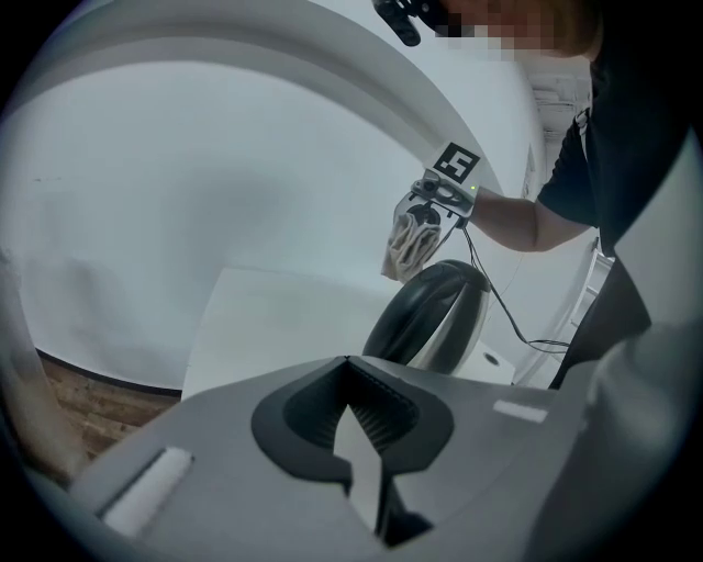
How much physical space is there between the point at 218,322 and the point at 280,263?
27.5 cm

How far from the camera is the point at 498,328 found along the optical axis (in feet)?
4.663

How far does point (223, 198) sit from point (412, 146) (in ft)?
2.096

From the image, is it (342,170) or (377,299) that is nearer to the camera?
(342,170)

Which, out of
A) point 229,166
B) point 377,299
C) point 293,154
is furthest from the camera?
point 377,299

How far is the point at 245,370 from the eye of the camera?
0.624ft

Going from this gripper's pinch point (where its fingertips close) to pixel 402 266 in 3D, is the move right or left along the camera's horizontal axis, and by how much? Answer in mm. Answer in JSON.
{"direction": "right", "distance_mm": 57}

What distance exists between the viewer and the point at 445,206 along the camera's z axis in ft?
0.731

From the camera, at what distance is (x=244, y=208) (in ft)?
1.223

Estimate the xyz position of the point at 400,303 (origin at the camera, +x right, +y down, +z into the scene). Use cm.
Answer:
(5.2, 2.5, 16.6)

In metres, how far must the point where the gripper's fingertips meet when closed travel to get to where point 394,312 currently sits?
0.072

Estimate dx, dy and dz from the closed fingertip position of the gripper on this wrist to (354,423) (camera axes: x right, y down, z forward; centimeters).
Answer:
(-0.3, 12.9, 6.1)

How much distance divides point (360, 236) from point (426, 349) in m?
0.454

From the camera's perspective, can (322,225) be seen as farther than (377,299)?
No

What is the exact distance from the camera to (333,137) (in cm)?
38.4

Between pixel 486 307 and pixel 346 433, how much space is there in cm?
24.1

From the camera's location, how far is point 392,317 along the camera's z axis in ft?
0.552

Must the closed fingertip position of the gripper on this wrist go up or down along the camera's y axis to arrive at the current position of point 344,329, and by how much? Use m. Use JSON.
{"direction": "down", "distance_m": 0.058}

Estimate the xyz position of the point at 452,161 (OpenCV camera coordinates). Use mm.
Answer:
(147, -170, 187)

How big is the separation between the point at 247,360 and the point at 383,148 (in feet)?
2.166

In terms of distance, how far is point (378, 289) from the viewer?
26.98 inches

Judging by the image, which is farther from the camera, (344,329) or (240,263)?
(240,263)

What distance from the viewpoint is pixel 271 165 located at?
0.356 m

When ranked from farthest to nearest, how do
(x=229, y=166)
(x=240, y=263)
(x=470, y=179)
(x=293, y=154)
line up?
(x=240, y=263), (x=293, y=154), (x=229, y=166), (x=470, y=179)

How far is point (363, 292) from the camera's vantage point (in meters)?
0.594

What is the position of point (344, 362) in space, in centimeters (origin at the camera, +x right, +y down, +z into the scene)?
(-0.4, 5.5, 10.3)

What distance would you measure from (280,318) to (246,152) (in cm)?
41.5
